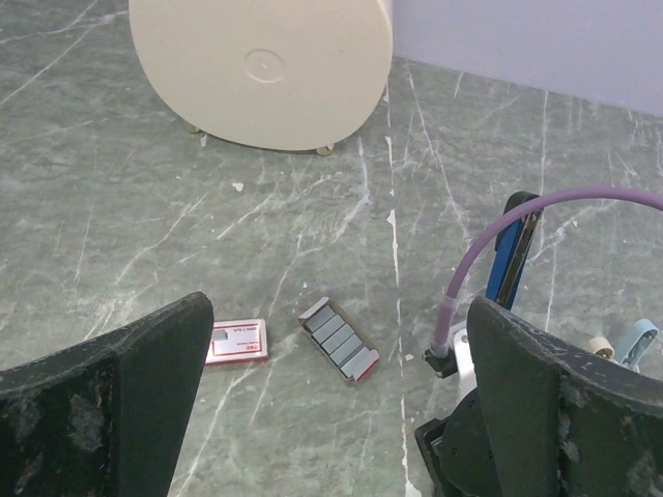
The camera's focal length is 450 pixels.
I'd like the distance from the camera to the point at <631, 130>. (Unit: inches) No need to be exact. The point at <631, 130> sits about 28 inches away.
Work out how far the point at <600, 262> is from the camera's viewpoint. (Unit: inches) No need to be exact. I'd estimate 22 inches.
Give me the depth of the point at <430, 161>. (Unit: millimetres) Estimated at 580 millimetres.
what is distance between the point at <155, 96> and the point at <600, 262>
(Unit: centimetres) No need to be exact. The distance is about 59 centimetres.
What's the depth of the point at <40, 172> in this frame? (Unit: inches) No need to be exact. 18 inches from the camera.
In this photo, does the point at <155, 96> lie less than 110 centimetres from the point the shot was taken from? yes
